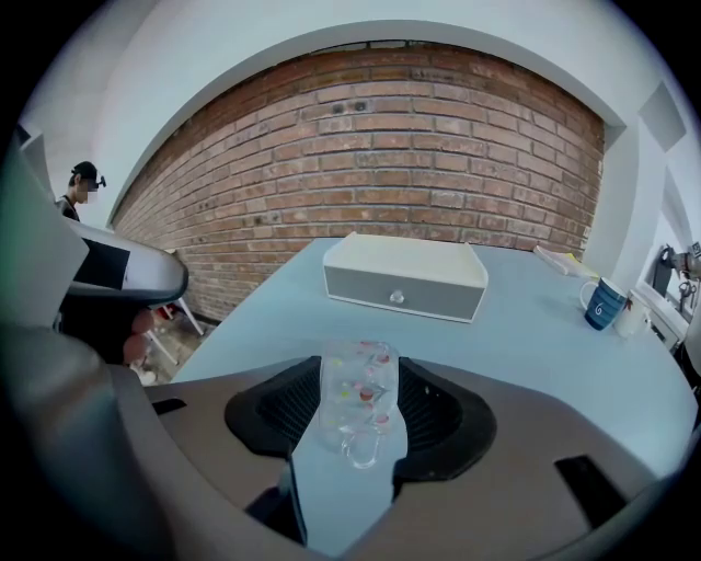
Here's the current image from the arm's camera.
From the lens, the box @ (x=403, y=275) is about 21.7 cm away.
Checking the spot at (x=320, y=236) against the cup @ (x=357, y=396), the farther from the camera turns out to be the spot at (x=320, y=236).
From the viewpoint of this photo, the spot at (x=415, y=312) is 23.8 cm away.
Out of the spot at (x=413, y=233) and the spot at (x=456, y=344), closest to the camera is the spot at (x=456, y=344).
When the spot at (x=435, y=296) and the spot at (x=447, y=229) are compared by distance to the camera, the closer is the spot at (x=435, y=296).
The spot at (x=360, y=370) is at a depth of 16.7 cm.
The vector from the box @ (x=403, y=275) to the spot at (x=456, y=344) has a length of 11.7 cm.
